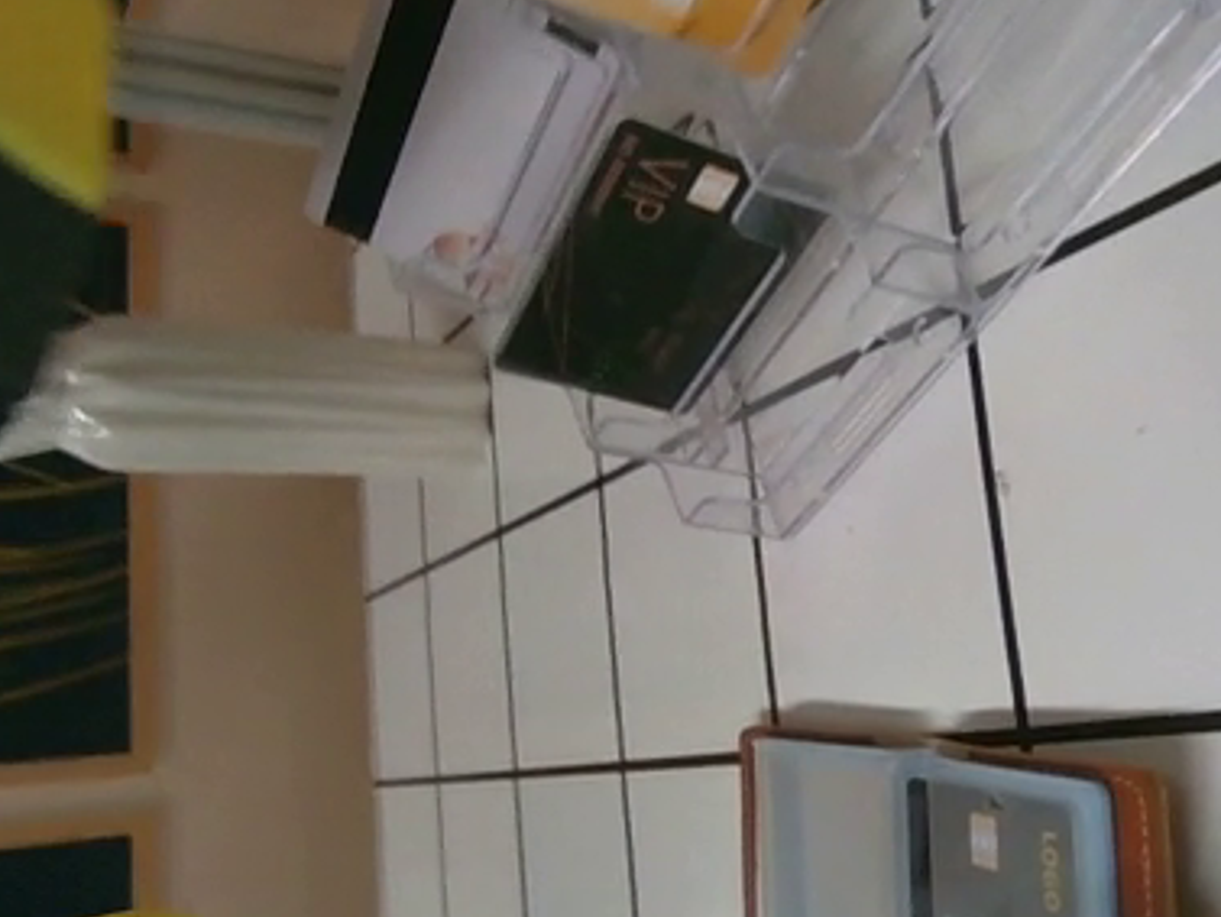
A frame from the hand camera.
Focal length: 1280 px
Operator: Is it wrong to say the dark card at [662, 270] isn't to the left of the white card at [467, 134]?
Robot: no
Operator: Suppose the image were accidentally flipped horizontally. Would the dark card at [662, 270] then show up to the right or left of the white card at [467, 134]?
Robot: left
